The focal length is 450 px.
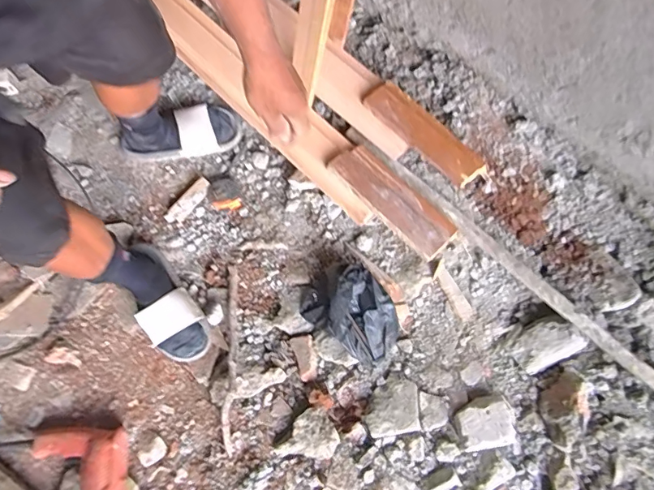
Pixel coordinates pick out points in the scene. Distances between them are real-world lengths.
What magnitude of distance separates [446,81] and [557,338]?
1.938 feet

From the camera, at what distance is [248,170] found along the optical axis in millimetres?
1012

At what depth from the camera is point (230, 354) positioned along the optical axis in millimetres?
875

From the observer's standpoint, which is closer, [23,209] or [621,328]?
[23,209]

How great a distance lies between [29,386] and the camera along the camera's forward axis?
89.2 cm

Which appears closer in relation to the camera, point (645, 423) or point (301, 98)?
point (301, 98)

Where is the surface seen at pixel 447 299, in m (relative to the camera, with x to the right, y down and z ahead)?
(0.244, 0.111, 0.916)

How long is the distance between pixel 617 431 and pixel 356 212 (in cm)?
65.4

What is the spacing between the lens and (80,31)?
1.684 ft

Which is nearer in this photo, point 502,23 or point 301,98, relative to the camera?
point 301,98

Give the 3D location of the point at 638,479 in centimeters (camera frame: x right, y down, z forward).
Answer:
(58.4, 44.0, 84.6)

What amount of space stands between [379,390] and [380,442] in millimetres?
90

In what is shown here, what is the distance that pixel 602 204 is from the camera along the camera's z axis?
3.177 feet

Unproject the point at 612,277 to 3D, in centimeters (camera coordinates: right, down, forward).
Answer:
(59.1, 6.6, 93.6)

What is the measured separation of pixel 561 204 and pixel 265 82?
766 mm

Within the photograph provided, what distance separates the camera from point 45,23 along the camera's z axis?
18.88 inches

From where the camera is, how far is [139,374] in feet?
2.964

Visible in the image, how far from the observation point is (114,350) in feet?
3.006

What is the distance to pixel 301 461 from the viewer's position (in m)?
0.826

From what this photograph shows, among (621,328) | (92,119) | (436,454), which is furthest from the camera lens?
(92,119)

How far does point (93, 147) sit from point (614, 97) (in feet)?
3.520

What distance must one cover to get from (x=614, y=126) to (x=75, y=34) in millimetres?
873

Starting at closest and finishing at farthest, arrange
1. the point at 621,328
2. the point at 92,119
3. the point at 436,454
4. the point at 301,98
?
the point at 301,98 < the point at 436,454 < the point at 621,328 < the point at 92,119
